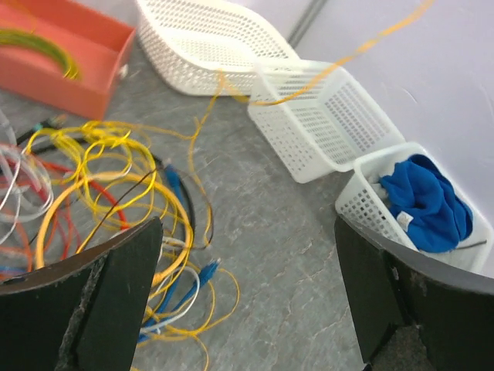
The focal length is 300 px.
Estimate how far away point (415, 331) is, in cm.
7.7
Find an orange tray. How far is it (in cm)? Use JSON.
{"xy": [96, 40], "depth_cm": 51.2}
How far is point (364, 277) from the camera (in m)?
0.11
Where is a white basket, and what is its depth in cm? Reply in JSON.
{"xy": [193, 39], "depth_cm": 68.6}
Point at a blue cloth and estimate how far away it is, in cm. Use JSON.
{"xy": [419, 191], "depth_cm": 53.0}
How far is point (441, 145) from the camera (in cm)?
69.9
